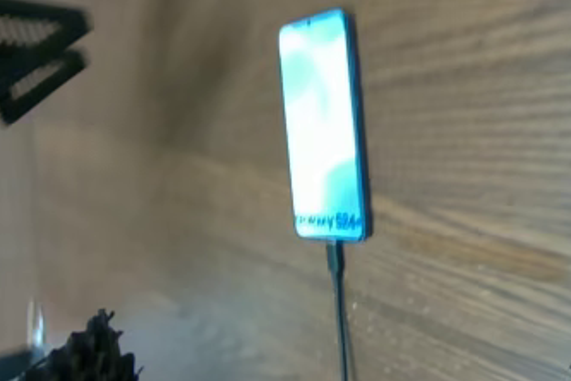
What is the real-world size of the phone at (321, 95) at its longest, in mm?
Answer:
~157 millimeters
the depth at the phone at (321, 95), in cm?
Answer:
~39.3 centimeters
